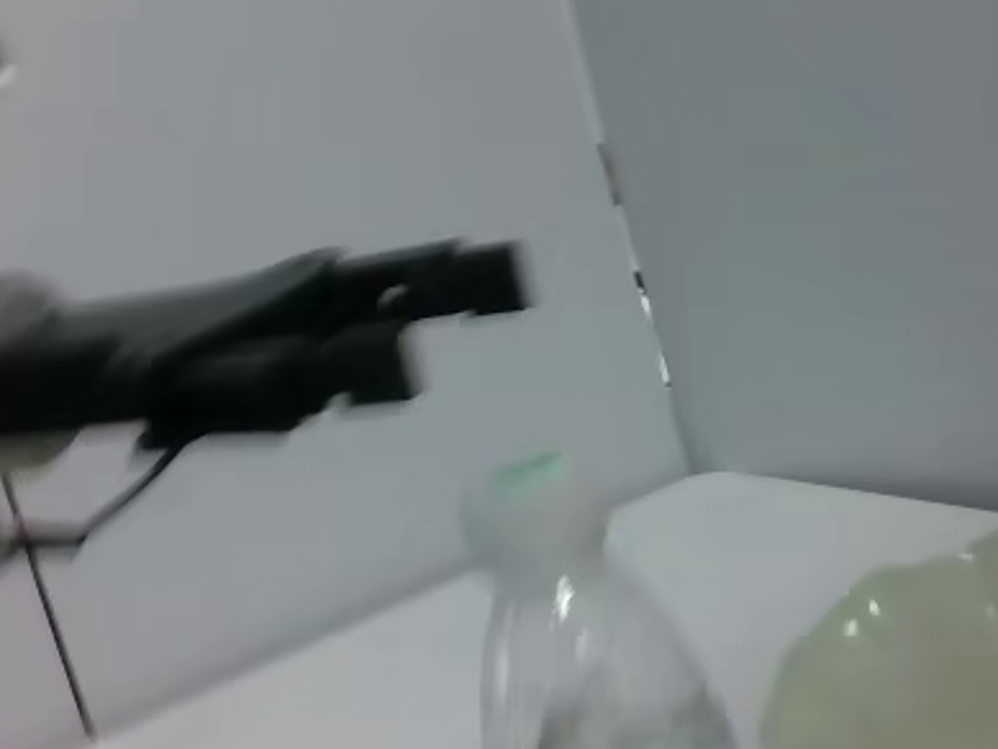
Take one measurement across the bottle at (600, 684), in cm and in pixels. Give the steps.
Actual size: about 5.2 cm
Edges: (483, 717), (693, 659)
Apparent size = sqrt((693 - 483)^2 + (717 - 659)^2) = 218 px
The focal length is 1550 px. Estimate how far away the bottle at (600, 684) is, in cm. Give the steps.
Depth = focal length * actual size / apparent size = 1550 * 5.2 / 218 = 37.0 cm
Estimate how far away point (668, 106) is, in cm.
94.9
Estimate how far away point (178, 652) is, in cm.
86.9
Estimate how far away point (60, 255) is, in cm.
84.6
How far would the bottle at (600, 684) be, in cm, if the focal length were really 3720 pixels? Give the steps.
Depth = focal length * actual size / apparent size = 3720 * 5.2 / 218 = 88.7 cm
